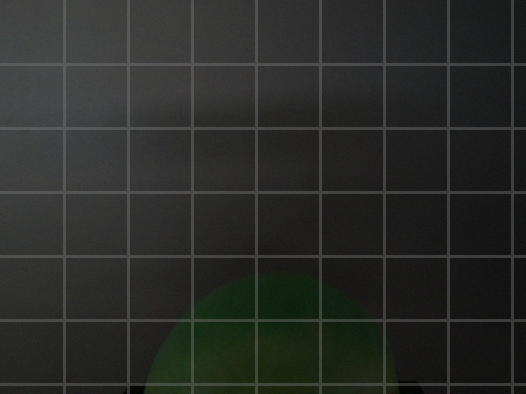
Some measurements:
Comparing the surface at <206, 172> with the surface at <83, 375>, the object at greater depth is the surface at <83, 375>.
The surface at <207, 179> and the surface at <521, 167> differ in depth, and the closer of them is the surface at <521, 167>.
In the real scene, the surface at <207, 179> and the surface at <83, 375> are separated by 181 mm, point to point.
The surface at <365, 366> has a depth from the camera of 127 mm.
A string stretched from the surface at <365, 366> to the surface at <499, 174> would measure 178 mm.
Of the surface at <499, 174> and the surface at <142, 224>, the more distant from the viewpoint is the surface at <142, 224>.
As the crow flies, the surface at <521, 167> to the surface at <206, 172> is 184 mm.
